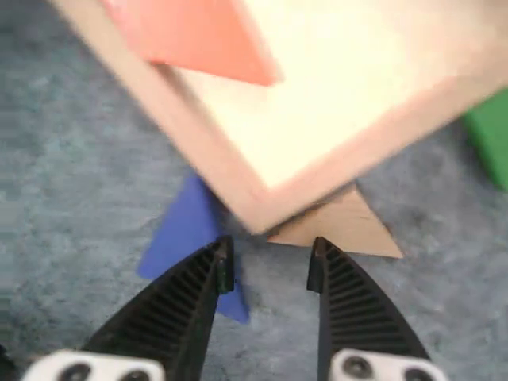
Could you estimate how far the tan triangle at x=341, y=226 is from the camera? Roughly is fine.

About 12 centimetres.

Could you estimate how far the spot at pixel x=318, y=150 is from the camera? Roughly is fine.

About 11 centimetres.

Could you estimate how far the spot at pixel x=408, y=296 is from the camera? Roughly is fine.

About 14 centimetres.

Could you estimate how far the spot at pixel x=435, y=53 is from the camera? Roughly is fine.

About 10 centimetres.

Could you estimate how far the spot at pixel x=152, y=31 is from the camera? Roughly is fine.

About 9 centimetres.

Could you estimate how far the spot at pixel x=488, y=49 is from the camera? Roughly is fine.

About 10 centimetres.

